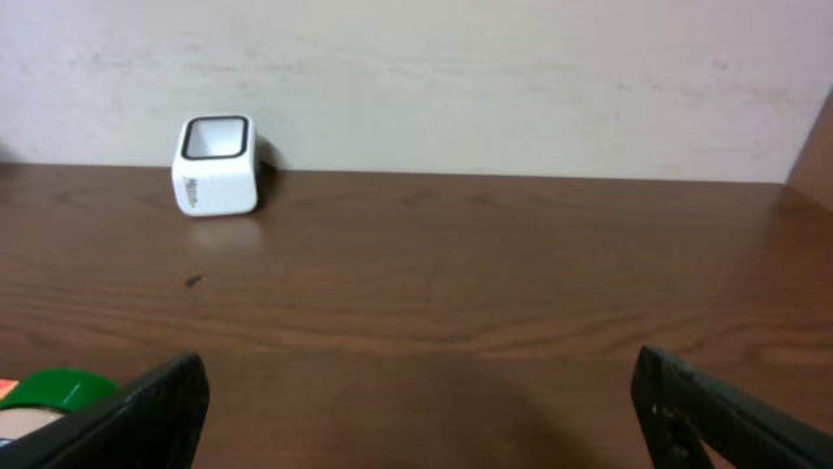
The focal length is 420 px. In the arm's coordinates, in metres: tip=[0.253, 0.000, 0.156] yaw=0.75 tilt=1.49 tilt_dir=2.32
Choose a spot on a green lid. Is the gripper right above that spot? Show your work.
Green lid: pixel (61, 388)
Going straight down, the gripper lands: below the picture
Error right in the picture ~ -0.176 m
Error up in the picture ~ 0.078 m
Picture right, in the arm's axes = (cos(yaw), sin(yaw)) = (cos(0.75), sin(0.75)) = (0.732, 0.682)
Picture up, in the arm's axes = (-sin(yaw), cos(yaw)) = (-0.682, 0.732)
Move = error right * picture right + error up * picture up = -0.176 * (0.732, 0.682) + 0.078 * (-0.682, 0.732) = (-0.182, -0.063) m
Goal = tip + move = (0.253, 0.000) + (-0.182, -0.063) = (0.071, -0.063) m
Length of the move = sqrt((-0.182)**2 + (-0.063)**2) = 0.193 m
Lined up (within 0.02 m)? 0.193 >= 0.02, so no
